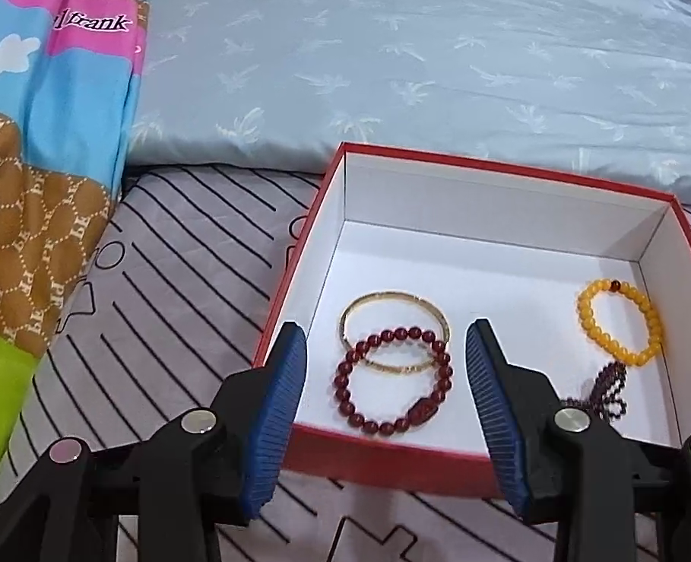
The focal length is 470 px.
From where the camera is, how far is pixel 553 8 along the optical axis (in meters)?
0.607

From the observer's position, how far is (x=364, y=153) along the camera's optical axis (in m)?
0.282

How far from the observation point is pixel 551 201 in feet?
0.910

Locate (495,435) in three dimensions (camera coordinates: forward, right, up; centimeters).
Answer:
(9.0, 3.0, -3.3)

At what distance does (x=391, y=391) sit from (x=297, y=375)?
0.443 ft

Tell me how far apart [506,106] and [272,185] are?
21.5cm

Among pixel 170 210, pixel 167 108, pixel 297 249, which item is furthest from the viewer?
pixel 167 108

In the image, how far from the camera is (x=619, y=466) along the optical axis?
63 millimetres

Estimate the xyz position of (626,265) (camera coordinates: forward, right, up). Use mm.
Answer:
(297, 203, 5)

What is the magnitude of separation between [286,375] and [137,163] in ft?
1.014

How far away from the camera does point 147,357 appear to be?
248 mm

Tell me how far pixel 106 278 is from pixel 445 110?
291mm

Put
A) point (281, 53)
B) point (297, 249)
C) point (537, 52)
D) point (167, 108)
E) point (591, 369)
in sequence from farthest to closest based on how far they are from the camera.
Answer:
point (537, 52) > point (281, 53) > point (167, 108) > point (591, 369) > point (297, 249)

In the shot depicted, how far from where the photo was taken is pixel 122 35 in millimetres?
383

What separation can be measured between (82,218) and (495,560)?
0.338 meters

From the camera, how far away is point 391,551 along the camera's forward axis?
18.7 centimetres

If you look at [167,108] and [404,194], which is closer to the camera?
[404,194]

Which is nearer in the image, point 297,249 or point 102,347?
point 297,249

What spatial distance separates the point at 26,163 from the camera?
0.308 meters

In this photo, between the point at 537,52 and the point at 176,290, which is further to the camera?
the point at 537,52

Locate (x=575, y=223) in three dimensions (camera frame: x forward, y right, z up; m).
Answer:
(0.286, 0.154, 0.035)

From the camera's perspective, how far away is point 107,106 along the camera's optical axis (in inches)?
13.11

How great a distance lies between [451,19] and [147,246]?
1.533ft
